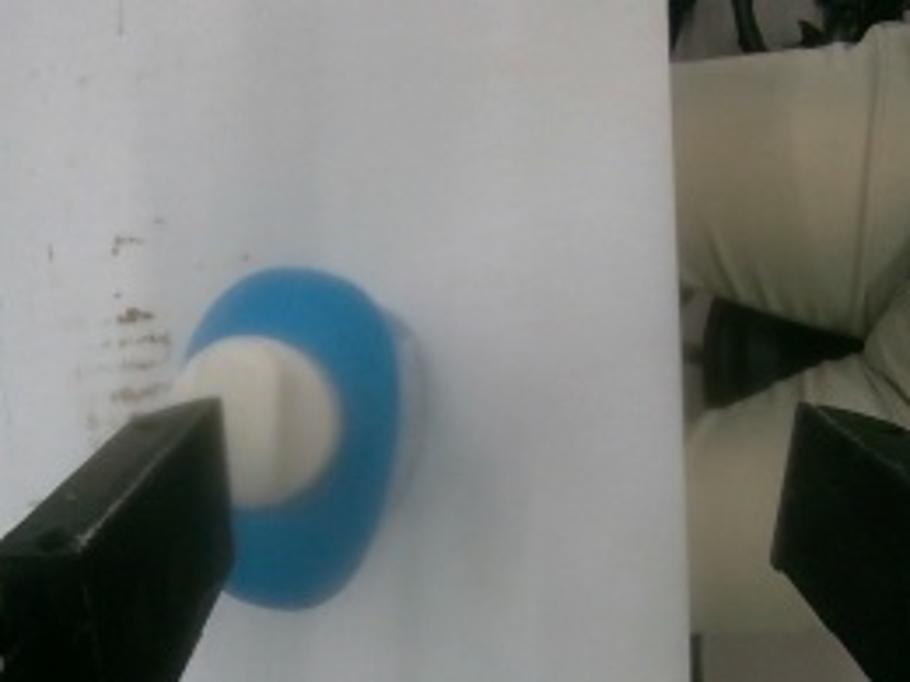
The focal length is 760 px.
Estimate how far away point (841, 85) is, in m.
0.43
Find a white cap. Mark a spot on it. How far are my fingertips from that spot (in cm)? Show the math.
Where the fingertips would meet: at (495, 470), depth ≈ 11.4 cm
White cap: at (253, 372), depth ≈ 13.7 cm
Forward = object depth − fingertip depth = 13.7 − 11.4 = 2.3 cm
Right of the fingertips ≈ -4.2 cm
Down from the fingertips ≈ -1.6 cm
Straight-line distance = √(forward² + right² + down²) = √(2.3² + (-4.2)² + (-1.6)²) = 5.0 cm
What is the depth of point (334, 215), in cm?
33.2
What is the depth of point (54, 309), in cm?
33.8
